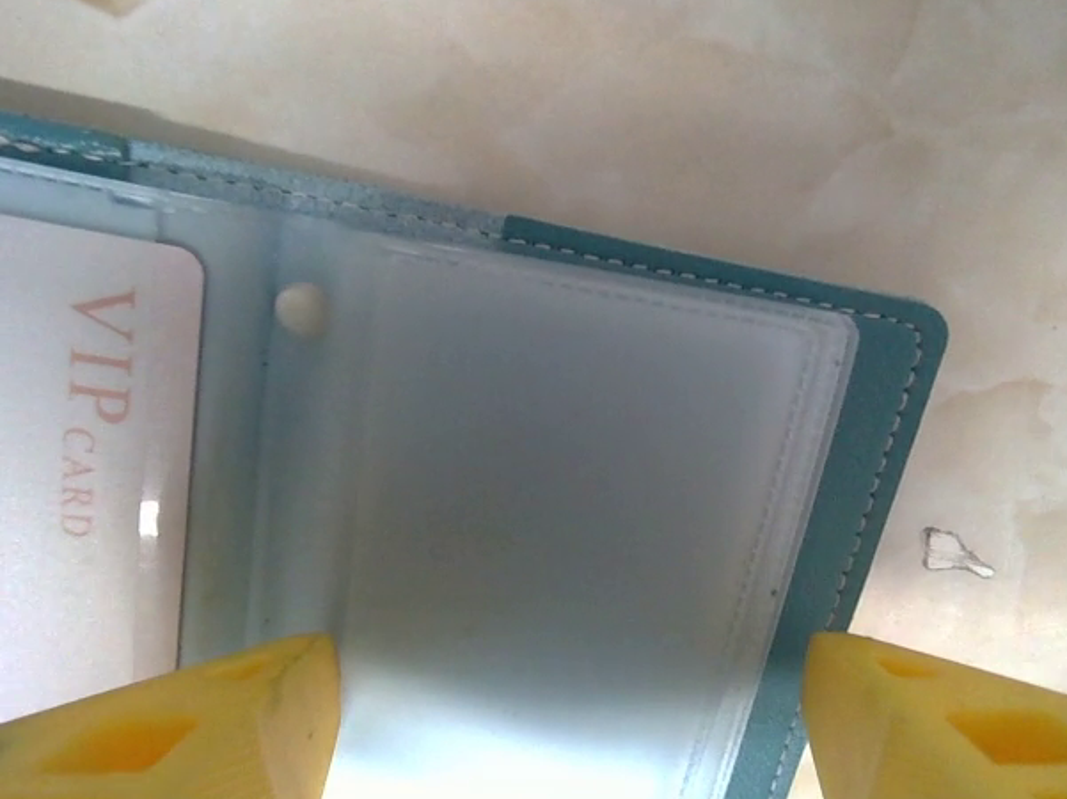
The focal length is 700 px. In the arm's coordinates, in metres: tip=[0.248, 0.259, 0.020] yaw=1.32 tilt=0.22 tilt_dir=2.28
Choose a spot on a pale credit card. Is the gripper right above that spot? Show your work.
Pale credit card: pixel (100, 308)
Where the gripper would land: (565, 630)
Offset right in the image ≈ -0.053 m
Offset up in the image ≈ 0.048 m
Image right, in the arm's axes = (cos(yaw), sin(yaw)) = (cos(1.32), sin(1.32)) = (0.248, 0.969)
Image up, in the arm's axes = (-sin(yaw), cos(yaw)) = (-0.969, 0.248)
Move = offset right * image right + offset up * image up = -0.053 * (0.248, 0.969) + 0.048 * (-0.969, 0.248) = (-0.060, -0.039) m
Target = tip + move = (0.248, 0.259) + (-0.060, -0.039) = (0.188, 0.220) m
Length of the move = sqrt((-0.060)^2 + (-0.039)^2) = 0.072 m
Lined up (within 0.02 m)? 0.072 >= 0.02, so no
